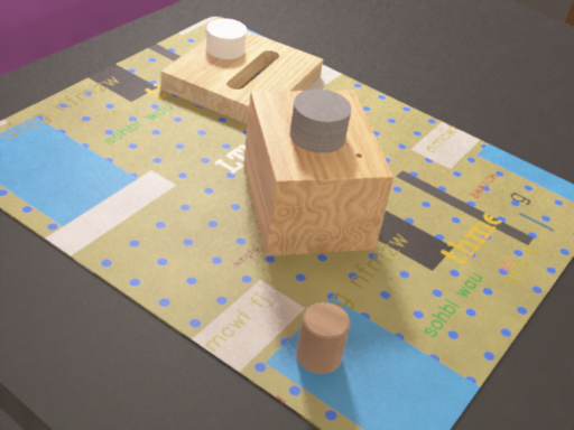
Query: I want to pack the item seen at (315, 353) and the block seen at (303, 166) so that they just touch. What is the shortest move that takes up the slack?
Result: 3.2 in
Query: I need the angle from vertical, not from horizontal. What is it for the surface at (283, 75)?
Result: 90 deg
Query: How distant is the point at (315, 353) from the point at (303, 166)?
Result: 5.3 in
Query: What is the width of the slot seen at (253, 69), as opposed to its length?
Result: 0.7 in
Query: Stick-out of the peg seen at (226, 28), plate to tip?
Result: 0.9 in
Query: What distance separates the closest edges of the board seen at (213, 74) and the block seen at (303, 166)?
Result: 1.7 in
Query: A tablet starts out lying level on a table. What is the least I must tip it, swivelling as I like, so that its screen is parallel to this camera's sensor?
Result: 49 deg
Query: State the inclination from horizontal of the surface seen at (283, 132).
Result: 1 deg
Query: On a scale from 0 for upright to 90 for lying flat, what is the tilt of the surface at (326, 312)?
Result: 90 deg
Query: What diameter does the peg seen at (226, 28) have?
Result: 1.4 in
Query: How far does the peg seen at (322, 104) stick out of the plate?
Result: 1.1 in
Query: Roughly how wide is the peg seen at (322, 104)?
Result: 1.6 in
